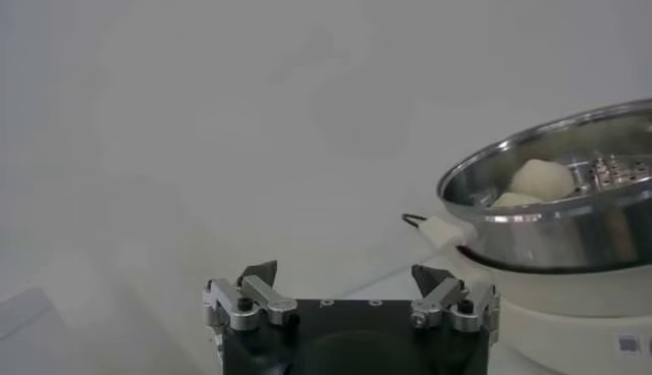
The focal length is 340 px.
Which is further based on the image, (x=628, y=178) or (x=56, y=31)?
(x=56, y=31)

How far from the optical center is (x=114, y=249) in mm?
647

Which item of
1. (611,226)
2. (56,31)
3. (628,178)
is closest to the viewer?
(611,226)

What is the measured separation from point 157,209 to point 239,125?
0.745 feet

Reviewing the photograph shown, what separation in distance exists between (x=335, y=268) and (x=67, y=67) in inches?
24.44

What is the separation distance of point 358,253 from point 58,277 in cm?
59.1

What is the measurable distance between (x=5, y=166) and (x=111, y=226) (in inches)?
8.27

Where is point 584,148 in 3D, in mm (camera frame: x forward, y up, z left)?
(462, 56, -357)

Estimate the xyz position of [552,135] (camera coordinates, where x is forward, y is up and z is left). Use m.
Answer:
(0.481, 0.078, -0.326)

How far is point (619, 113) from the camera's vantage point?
0.43m

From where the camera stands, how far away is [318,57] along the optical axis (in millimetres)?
619

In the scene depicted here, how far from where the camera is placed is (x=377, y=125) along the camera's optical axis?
651 mm

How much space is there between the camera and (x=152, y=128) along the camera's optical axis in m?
0.62

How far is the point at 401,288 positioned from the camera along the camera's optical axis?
26.16 inches

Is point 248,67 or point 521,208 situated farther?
point 248,67

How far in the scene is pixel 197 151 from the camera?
630mm

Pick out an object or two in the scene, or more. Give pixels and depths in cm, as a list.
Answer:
- steamer (571, 220): 30.4 cm

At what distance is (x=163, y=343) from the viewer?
68.8 centimetres
